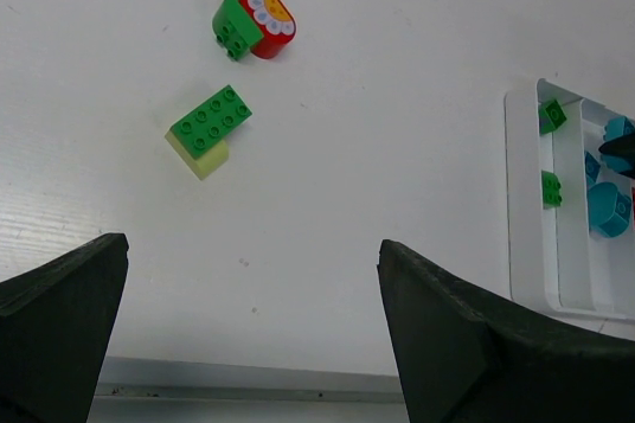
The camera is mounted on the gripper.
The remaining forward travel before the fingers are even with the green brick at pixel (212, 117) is 7.9 inches.
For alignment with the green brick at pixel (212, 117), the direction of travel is left.
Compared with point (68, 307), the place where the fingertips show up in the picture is higher.
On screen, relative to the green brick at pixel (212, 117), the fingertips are lower.
